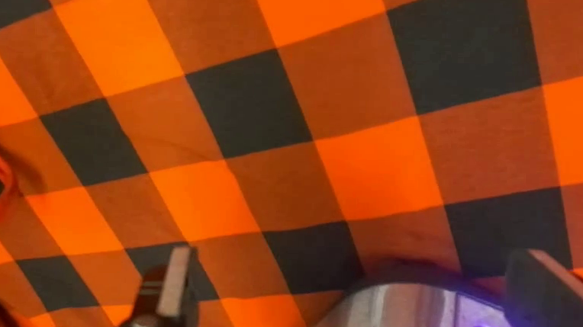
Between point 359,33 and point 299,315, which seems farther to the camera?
point 299,315

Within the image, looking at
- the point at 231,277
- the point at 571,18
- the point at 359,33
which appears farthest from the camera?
the point at 231,277

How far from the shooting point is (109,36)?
0.717 ft

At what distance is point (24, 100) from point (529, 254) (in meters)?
0.21

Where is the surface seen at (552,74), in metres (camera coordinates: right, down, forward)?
(0.079, -0.027, 0.181)

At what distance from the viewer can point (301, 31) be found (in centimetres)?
19.9

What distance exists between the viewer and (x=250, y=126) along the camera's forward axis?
0.734ft

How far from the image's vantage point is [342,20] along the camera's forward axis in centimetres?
19.4

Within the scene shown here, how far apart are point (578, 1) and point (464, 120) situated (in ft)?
0.16

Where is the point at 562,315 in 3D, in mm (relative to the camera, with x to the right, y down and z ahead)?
(64, 37, 137)

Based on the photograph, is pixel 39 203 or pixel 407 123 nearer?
pixel 407 123

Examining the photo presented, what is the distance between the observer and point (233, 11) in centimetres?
20.1

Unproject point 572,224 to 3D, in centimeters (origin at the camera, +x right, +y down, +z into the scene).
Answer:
(10.0, 2.2, 20.8)

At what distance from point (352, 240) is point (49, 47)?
0.15 metres

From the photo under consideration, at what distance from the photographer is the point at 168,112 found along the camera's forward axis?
0.23 meters

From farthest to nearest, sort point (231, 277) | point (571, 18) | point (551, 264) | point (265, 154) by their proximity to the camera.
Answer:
point (231, 277)
point (265, 154)
point (571, 18)
point (551, 264)

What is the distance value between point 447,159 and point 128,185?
14.1cm

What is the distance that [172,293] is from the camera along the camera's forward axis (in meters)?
0.13

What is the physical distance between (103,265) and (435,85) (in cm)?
19.4

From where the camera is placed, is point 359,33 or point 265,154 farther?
point 265,154

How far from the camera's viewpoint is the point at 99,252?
286 millimetres

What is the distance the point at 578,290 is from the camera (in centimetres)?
13.6

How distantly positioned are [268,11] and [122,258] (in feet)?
0.51
